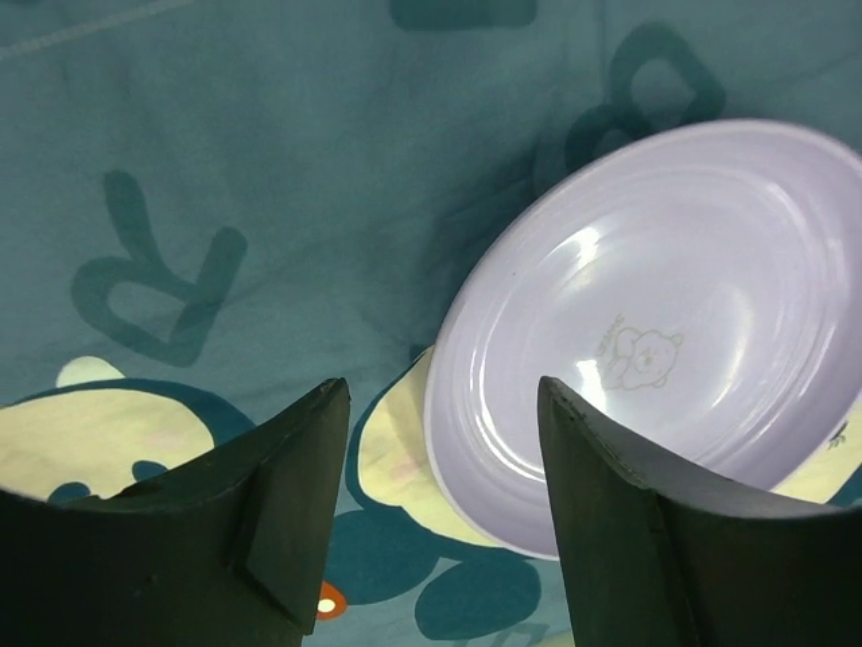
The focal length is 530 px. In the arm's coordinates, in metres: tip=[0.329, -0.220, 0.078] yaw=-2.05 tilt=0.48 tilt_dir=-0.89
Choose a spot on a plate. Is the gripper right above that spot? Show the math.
Plate: at (680, 282)
Going straight down, the gripper lands at: (413, 316)
Offset right in the image ≈ 0.108 m
Offset up in the image ≈ 0.005 m
Image right, in the arm's axes = (cos(yaw), sin(yaw)) = (cos(-2.05), sin(-2.05)) = (-0.461, -0.887)
Image up, in the arm's axes = (-sin(yaw), cos(yaw)) = (0.887, -0.461)
Move = offset right × image right + offset up × image up = 0.108 × (-0.461, -0.887) + 0.005 × (0.887, -0.461) = (-0.045, -0.098) m
Target = tip + move = (0.329, -0.220) + (-0.045, -0.098) = (0.284, -0.318) m
Length of the move = √((-0.045)² + (-0.098)²) = 0.108 m
Lined up (within 0.02 m)? 0.108 ≥ 0.02, so no
